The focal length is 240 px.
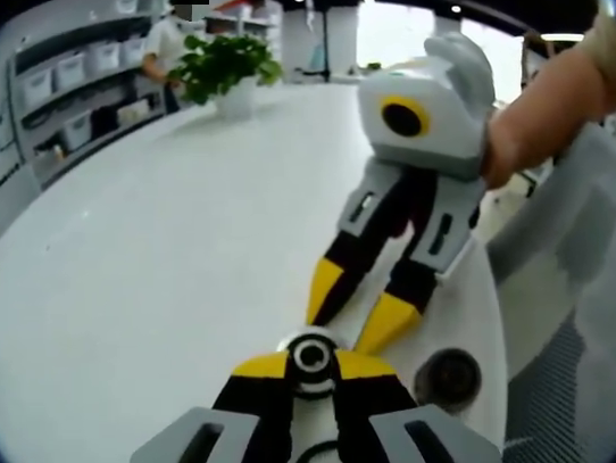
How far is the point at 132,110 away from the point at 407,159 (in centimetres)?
250.9

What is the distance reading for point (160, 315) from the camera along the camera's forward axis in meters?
0.16

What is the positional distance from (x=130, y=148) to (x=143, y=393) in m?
0.75

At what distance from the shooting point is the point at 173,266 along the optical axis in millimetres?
199

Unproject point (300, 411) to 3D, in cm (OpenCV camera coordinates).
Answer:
(-0.4, 10.1, 10.9)

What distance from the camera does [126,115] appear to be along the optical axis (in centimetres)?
156.6

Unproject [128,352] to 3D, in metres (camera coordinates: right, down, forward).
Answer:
(-0.136, 0.089, 0.129)

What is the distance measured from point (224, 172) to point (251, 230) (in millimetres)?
161

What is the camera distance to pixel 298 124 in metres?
0.55

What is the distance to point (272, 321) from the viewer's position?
0.16 m

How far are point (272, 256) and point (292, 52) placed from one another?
4.99 meters

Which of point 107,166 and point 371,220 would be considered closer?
point 371,220

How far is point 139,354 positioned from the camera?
0.13 m

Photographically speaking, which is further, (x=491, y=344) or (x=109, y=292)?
(x=109, y=292)

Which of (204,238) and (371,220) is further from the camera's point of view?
(204,238)

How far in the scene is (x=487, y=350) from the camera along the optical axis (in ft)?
0.41

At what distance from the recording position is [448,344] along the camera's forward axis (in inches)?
5.30

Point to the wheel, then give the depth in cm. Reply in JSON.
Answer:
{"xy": [311, 360], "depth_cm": 12.4}
